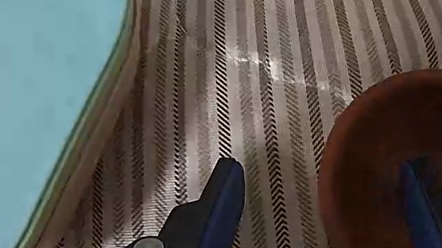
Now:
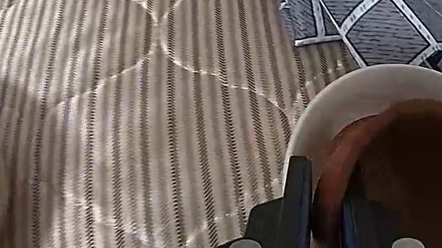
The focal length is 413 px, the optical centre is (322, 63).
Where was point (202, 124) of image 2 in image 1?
out of view
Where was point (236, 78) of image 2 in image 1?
out of view
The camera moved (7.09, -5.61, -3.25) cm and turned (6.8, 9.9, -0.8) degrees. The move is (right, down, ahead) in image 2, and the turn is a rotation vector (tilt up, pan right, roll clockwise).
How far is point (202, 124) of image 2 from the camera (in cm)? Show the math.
Match in image 1: out of view, so can't triangulate
Depth by eye ≈ 22.0 cm
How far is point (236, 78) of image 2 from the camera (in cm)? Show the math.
Match in image 1: out of view, so can't triangulate
Depth by eye ≈ 24.1 cm
